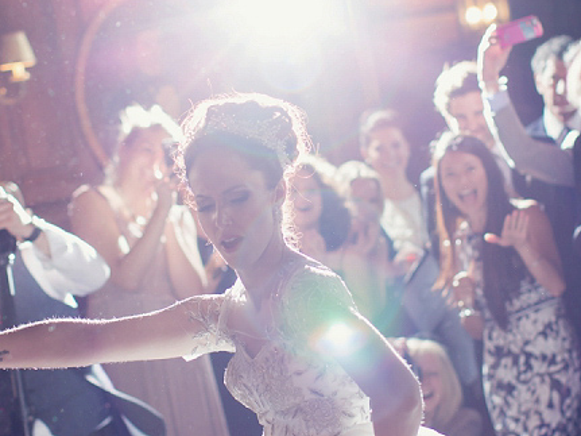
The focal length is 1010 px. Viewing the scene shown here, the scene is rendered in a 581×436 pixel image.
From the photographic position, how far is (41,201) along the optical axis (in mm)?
5590

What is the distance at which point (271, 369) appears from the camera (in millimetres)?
1966

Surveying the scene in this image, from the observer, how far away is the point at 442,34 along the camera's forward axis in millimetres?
6579

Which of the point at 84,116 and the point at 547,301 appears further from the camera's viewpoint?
the point at 84,116

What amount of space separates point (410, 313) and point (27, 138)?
274cm

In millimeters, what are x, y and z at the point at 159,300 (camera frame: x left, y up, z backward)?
(441, -278, -3479)

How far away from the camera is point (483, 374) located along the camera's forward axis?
3.38 m

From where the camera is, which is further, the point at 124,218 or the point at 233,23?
the point at 233,23

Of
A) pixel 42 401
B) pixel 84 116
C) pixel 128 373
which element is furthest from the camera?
pixel 84 116

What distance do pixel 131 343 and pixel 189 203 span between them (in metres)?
0.31

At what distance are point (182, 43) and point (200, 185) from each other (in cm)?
409

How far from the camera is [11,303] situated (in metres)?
2.64

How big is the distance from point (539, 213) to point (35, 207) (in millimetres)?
3182

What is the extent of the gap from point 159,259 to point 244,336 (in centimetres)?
152

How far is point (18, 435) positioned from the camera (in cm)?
293

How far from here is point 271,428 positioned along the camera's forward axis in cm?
199

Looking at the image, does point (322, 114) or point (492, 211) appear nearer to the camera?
point (492, 211)

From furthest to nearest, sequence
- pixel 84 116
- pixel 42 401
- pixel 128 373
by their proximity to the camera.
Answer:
pixel 84 116 > pixel 128 373 > pixel 42 401

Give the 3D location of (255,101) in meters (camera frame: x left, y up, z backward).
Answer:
(0.07, 0.23, -2.01)

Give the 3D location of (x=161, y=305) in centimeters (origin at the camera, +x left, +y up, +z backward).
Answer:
(43, -29, -343)

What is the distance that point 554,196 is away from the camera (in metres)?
3.43

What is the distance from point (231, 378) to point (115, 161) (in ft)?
5.98

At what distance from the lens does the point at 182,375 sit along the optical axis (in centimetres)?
351
